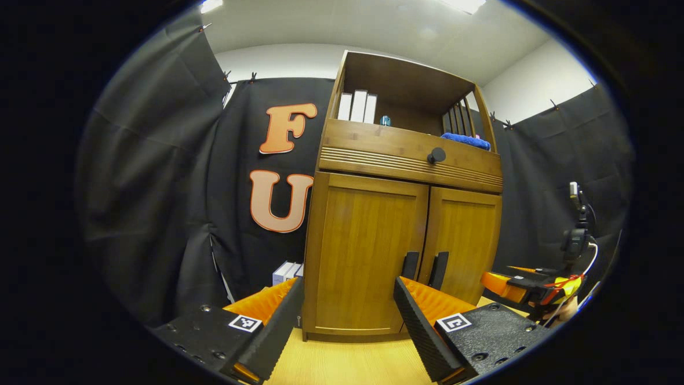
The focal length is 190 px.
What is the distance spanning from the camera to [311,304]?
37.9 centimetres

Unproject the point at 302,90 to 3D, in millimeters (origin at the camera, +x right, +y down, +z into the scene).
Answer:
(-224, -636, 868)

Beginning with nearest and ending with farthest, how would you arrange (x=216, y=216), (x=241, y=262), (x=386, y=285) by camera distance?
(x=386, y=285)
(x=216, y=216)
(x=241, y=262)

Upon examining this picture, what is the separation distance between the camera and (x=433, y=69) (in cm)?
54.4

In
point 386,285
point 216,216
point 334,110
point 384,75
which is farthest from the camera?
point 216,216

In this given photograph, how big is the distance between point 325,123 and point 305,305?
1.724ft

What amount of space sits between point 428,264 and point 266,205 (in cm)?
72.6

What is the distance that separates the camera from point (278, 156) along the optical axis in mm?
829

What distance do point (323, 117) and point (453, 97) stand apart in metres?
0.665

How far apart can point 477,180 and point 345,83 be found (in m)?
0.730

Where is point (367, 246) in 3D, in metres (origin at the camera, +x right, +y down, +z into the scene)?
(0.058, 0.140, 0.402)

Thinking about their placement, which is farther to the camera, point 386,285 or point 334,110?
point 334,110

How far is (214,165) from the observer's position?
2.467 ft

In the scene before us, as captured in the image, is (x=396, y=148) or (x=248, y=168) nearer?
(x=396, y=148)

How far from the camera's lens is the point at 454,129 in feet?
2.323

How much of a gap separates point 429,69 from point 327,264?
2.885 ft

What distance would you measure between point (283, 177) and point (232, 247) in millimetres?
508

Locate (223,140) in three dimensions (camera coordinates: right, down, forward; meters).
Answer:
(-0.616, -0.303, 0.781)

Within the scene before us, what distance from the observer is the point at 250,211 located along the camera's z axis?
0.829 metres

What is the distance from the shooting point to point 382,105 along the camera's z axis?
839 mm

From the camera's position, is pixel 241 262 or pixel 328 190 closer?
pixel 328 190

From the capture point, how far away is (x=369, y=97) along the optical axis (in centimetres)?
53.6

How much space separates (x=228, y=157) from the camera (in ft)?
2.633
